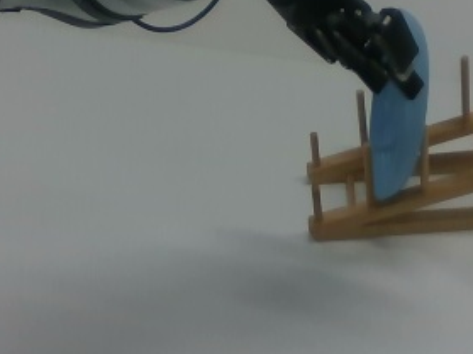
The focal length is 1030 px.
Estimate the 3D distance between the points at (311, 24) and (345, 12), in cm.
3.0
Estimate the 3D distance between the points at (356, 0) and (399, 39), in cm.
4.8
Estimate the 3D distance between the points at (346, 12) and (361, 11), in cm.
1.5
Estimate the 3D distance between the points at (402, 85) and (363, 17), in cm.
8.7
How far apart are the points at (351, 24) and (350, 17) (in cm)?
0.9
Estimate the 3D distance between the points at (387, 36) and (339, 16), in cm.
4.7
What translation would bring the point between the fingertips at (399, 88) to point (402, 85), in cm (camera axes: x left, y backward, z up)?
0.3, 3.5, 0.3
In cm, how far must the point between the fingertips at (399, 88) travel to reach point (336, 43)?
7.8
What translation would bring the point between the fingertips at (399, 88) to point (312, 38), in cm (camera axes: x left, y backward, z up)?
7.9, -0.2, 4.7
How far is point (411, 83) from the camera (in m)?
0.908
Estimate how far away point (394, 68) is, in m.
0.885
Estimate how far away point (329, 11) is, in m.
0.852
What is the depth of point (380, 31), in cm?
84.3
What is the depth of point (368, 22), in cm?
85.9
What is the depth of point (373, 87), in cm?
95.9
